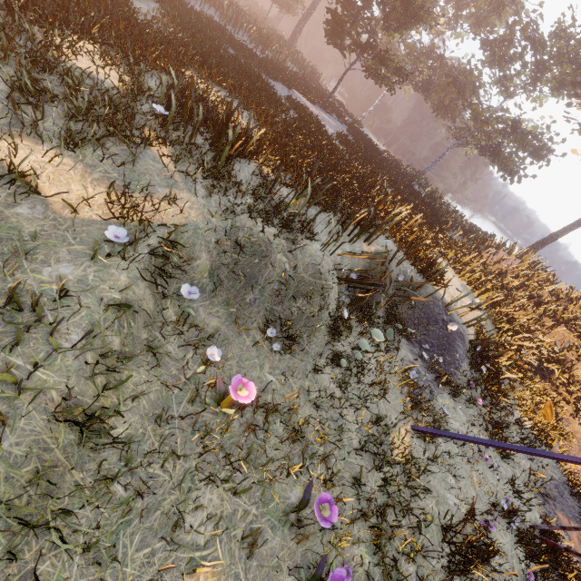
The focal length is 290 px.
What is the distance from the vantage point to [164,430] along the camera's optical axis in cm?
367

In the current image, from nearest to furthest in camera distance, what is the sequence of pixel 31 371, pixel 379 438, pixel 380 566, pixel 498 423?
pixel 31 371
pixel 380 566
pixel 379 438
pixel 498 423

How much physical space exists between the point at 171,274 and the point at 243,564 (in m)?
3.92

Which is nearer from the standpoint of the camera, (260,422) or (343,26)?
(260,422)

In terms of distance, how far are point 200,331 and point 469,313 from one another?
10.8 m

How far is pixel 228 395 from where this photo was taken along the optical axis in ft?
14.0

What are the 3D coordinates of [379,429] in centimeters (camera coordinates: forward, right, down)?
(591, 182, 284)

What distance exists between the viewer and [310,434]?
4871mm

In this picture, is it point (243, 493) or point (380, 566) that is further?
point (380, 566)

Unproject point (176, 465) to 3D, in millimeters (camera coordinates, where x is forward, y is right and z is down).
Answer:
(3500, -1373, 2105)

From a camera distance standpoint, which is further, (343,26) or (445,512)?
(343,26)

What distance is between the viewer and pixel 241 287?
5.70 metres

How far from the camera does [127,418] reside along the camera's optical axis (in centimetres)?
352

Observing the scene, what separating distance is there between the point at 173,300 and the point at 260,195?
9.71 feet

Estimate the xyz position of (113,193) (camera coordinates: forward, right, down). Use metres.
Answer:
(4.17, -2.55, -1.39)

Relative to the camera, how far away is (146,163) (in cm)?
506

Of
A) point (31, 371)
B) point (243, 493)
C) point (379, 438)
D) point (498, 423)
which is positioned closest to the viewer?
point (31, 371)

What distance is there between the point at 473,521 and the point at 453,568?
107 cm

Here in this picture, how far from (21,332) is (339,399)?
187 inches

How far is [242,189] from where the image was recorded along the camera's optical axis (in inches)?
259

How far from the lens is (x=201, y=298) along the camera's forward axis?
533cm

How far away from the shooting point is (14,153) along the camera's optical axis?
11.8 feet

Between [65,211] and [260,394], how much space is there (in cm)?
370
